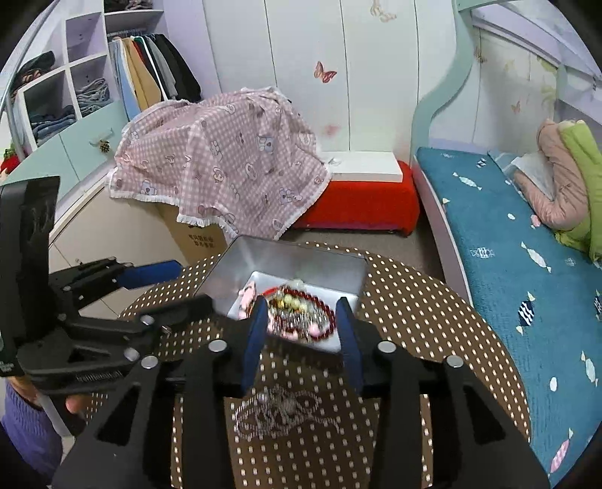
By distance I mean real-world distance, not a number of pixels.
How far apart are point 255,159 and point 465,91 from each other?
1227 mm

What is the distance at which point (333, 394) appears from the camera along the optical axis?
17.9 centimetres

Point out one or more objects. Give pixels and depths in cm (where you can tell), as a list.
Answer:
- round brown polka-dot table (432, 320): 21.2 cm
- open silver tin (263, 259): 26.6 cm
- silver chain necklace (282, 412)
- red bench (358, 203): 115.5 cm
- blue cover (527, 263)

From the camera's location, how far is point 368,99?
3.480ft

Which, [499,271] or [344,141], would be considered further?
[344,141]

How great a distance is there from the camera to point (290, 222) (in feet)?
3.772

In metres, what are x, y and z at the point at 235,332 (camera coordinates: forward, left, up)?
(0.084, 0.025, -0.034)

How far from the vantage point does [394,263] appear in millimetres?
276

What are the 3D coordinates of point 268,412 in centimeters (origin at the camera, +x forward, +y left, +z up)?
(16.9, 2.9, -15.1)

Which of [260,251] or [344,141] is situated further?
[344,141]

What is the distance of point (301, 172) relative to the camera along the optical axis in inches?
43.06

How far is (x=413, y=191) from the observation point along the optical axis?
3.439 ft

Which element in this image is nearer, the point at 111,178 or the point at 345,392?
the point at 345,392

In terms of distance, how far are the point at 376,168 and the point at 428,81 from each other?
2.053ft

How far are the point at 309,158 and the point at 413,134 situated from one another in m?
0.646

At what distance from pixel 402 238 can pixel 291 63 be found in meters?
1.179

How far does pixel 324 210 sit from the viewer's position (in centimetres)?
121.9

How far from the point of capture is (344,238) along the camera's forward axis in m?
1.322
